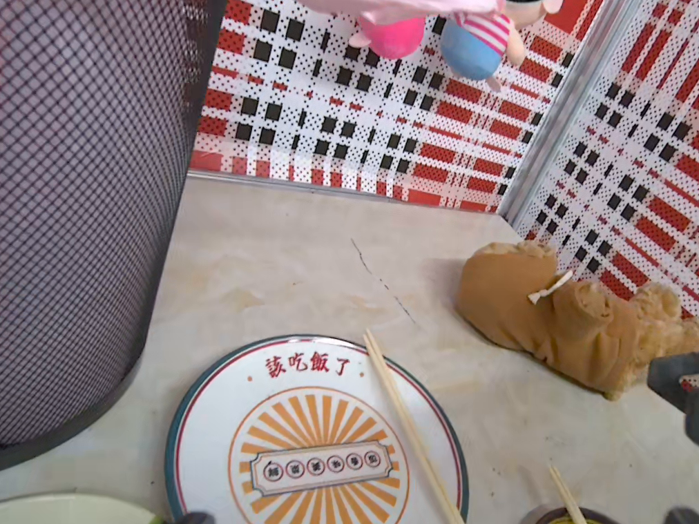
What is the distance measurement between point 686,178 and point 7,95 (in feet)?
2.488

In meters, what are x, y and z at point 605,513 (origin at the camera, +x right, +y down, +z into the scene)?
(0.224, 0.208, 0.370)

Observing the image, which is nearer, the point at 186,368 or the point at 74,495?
the point at 74,495

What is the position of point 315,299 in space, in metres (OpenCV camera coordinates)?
(-0.029, 0.036, 0.478)

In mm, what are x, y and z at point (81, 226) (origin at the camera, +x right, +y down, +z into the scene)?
(-115, -14, 232)

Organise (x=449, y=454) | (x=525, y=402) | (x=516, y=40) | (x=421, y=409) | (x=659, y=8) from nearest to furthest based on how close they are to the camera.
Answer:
(x=449, y=454)
(x=421, y=409)
(x=525, y=402)
(x=516, y=40)
(x=659, y=8)

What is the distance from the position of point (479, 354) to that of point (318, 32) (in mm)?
416

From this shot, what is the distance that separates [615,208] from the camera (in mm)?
716

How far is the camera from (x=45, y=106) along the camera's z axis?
0.190 m

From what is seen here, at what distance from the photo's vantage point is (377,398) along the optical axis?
0.389 m

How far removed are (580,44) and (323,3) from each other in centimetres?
73.8

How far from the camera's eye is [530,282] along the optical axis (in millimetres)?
473

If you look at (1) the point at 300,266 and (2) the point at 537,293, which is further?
(1) the point at 300,266

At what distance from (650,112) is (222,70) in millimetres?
624

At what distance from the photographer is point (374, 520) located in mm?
307

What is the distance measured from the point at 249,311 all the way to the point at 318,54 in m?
0.344

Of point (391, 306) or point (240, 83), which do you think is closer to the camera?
point (391, 306)

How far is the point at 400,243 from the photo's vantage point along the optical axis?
62.7cm

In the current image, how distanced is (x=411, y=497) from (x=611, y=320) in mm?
277

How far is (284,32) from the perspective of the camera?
58.8cm

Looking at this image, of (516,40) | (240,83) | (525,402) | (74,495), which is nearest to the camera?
(74,495)

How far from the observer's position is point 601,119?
0.739 meters

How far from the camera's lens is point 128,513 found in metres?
0.265
